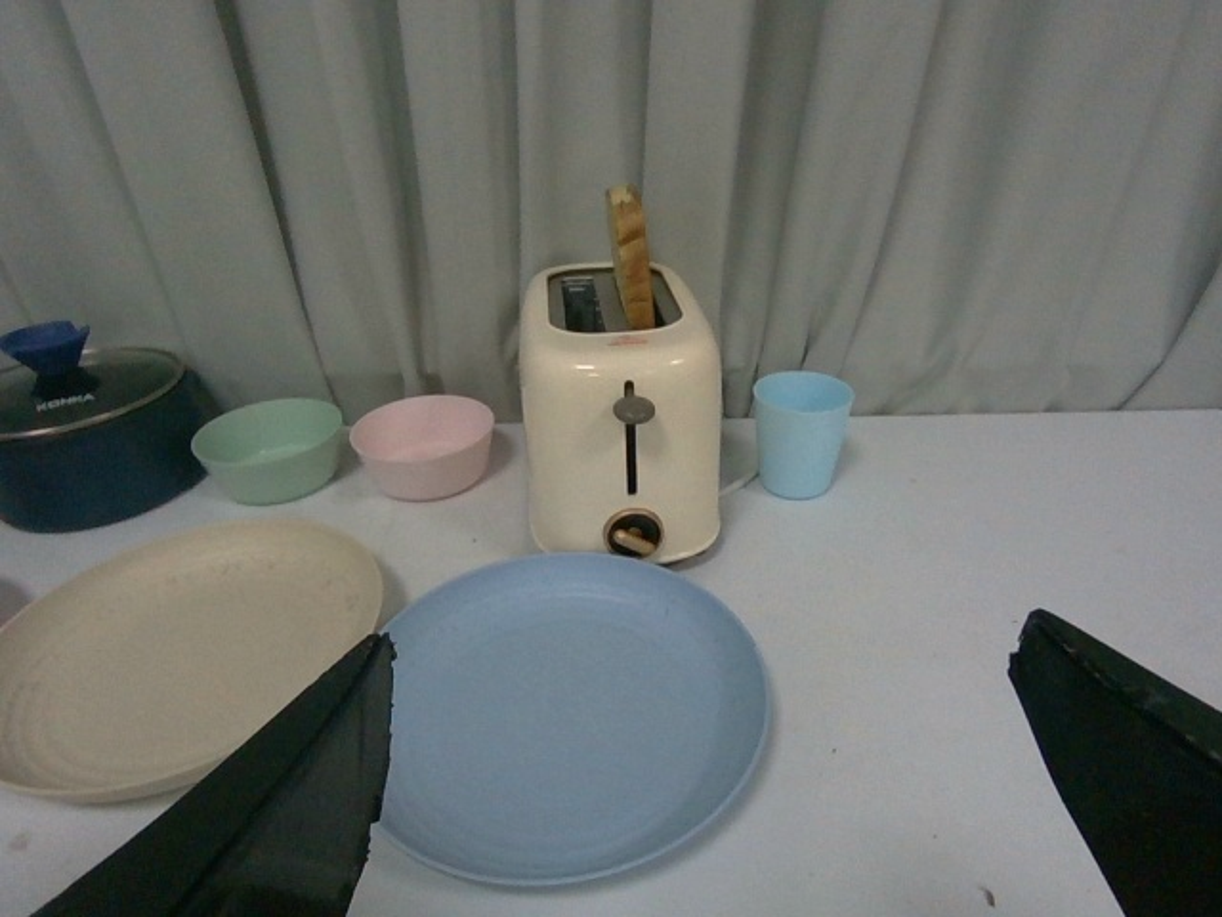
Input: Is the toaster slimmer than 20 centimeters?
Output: yes
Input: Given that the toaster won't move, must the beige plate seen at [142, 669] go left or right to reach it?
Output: right
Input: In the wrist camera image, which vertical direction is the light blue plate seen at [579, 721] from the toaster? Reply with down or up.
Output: down
